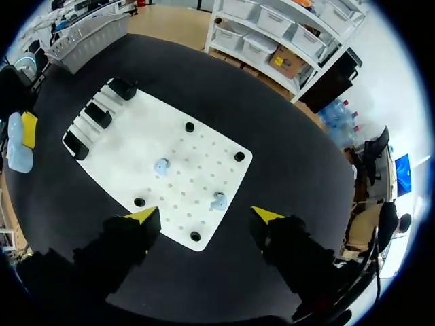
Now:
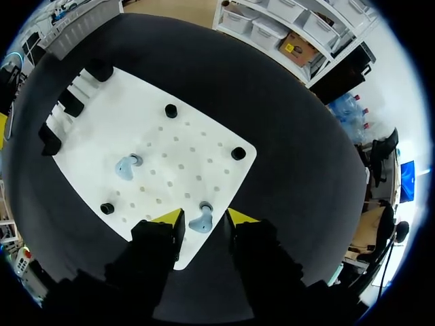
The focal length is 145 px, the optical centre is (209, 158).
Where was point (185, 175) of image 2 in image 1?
[203, 173]
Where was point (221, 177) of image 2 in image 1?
[228, 174]
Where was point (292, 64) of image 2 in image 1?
[282, 77]
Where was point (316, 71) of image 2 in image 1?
[305, 81]
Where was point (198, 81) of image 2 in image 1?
[206, 103]
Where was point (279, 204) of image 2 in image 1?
[273, 194]
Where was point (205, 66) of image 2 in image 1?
[210, 90]
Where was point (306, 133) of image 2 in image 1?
[291, 139]
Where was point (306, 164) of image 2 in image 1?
[292, 163]
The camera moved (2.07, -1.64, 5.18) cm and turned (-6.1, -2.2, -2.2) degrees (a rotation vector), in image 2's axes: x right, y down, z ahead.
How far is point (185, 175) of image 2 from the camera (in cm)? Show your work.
Same point in image 1: (203, 173)
Lens distortion: small
With the camera's turn undone = (203, 173) rotated by (6.1, 2.2, 2.2) degrees = (208, 157)
Disparity in x = 208 − 185 = 23 px
Pixels from centre = 208 − 209 = -1 px
Depth = (focal length × move right − pixels from centre × move ahead) / disparity = (145 × 2.07 − (-1) × 5.18) / 23 = (300.15 − (-5.18)) / 23 = 305.33 / 23 = 13.3 cm
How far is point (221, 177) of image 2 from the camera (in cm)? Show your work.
Same point in image 1: (228, 174)
Lens distortion: small
With the camera's turn undone = (228, 174) rotated by (6.1, 2.2, 2.2) degrees = (233, 159)
Disparity in y = 159 − 177 = -18 px
Pixels from centre = 159 − 158 = 1 px
Depth = (focal length × move down − pixels from centre × move ahead) / disparity = (145 × (-1.64) − 1 × 5.18) / (-18) = (-237.8 − 5.18) / (-18) = -242.98 / (-18) = 13.5 cm
